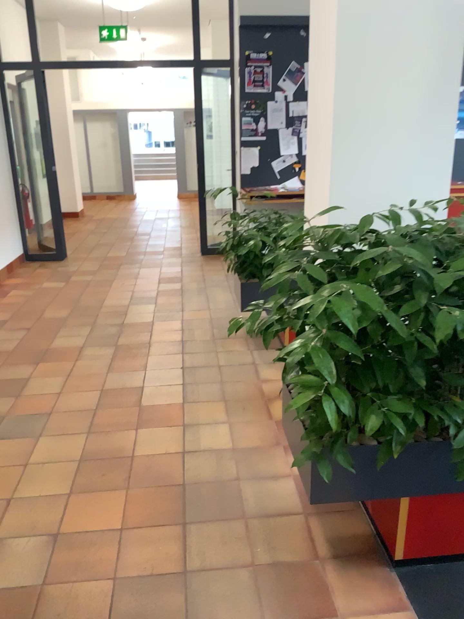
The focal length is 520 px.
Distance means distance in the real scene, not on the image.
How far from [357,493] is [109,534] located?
998 millimetres

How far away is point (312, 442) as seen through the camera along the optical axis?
164 cm

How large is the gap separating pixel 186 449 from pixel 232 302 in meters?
1.92

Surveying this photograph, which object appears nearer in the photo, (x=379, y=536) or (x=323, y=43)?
(x=379, y=536)

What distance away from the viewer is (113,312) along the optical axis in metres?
4.62

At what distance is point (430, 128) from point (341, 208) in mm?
587

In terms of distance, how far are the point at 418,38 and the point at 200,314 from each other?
2754 millimetres

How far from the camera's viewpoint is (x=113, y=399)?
3100 millimetres

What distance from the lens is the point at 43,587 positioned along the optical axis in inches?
71.3

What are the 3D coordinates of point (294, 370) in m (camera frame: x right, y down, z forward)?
(0.19, 0.20, 1.50)

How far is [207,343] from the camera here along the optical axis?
3877 millimetres

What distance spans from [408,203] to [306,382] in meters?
0.76

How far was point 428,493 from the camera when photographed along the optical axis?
5.76 feet

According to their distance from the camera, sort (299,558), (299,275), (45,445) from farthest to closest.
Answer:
(45,445) → (299,558) → (299,275)

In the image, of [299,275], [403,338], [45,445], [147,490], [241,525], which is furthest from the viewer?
[45,445]

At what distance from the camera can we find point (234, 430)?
9.04 feet

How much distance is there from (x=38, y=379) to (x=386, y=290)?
8.41ft

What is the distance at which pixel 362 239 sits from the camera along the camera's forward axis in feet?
5.69

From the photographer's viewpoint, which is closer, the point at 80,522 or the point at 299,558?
the point at 299,558

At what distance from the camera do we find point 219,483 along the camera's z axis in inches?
92.0

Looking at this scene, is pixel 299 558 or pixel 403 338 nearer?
pixel 403 338

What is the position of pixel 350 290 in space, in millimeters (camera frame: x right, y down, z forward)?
(328, -34, 1418)

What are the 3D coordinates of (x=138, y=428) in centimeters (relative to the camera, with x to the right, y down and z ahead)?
(-50, 68, 279)
